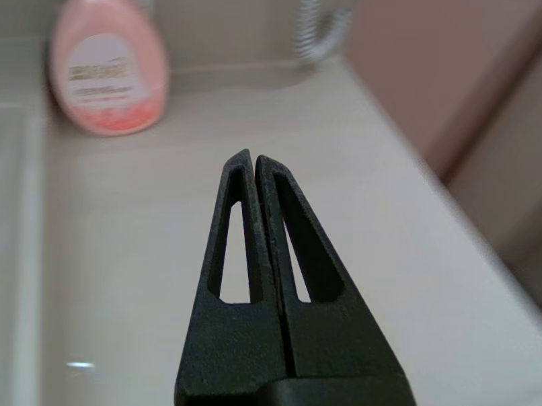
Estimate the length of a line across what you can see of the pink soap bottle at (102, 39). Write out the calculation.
Physical span ≈ 9.8 cm
Edges: (51, 41), (161, 37)
Span in pixels = sqrt((161 - 51)^2 + (41 - 37)^2) = 110 px
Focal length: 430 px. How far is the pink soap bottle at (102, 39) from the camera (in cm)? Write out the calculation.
Depth = focal length * physical span / span in pixels = 430 * 9.8 / 110 = 38.3 cm
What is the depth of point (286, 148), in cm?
46.9
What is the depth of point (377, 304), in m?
0.36
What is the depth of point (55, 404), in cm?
26.7
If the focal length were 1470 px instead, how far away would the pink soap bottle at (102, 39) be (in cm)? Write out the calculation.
Depth = focal length * physical span / span in pixels = 1470 * 9.8 / 110 = 131.0 cm
